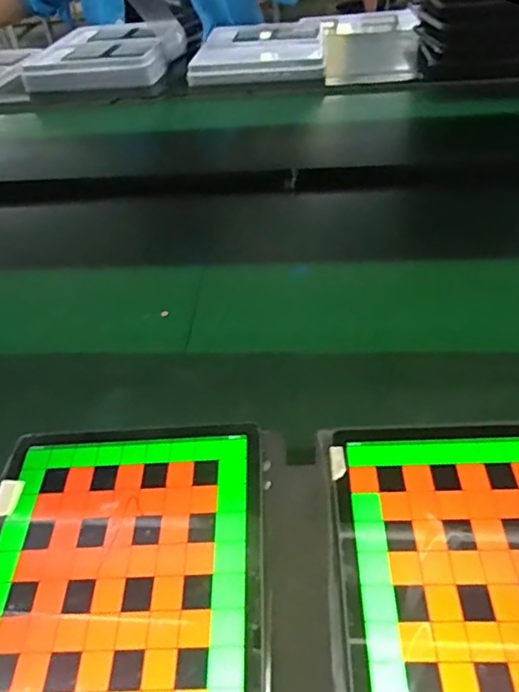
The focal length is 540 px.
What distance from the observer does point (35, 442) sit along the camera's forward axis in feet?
1.20

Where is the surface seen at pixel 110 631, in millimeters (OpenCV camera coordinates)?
(-77, 148, 282)

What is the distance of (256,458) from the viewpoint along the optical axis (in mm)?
348

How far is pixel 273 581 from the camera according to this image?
0.29 meters

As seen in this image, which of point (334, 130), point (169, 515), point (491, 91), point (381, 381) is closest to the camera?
point (169, 515)

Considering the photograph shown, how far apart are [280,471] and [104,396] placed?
6.61 inches

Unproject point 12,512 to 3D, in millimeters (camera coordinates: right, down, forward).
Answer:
(-152, 102, 335)

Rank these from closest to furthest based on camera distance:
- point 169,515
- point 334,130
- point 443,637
1. point 443,637
2. point 169,515
3. point 334,130

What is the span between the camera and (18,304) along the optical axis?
555 mm

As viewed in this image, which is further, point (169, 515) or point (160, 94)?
point (160, 94)

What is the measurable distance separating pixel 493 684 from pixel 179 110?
3.501ft

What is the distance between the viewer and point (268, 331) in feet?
1.82

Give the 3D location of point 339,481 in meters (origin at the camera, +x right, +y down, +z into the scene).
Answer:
(0.049, 0.083, 0.333)

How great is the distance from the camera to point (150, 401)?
0.43 meters

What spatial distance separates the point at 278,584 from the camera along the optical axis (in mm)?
294

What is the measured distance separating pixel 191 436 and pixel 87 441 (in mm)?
71

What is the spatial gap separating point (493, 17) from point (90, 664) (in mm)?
953

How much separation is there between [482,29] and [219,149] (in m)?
0.62

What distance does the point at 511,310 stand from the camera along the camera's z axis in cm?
53.0

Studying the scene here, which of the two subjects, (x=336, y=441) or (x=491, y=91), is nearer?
(x=336, y=441)

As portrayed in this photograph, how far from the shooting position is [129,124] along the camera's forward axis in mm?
1081

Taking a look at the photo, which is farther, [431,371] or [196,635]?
[431,371]

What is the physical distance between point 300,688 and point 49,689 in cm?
12.3
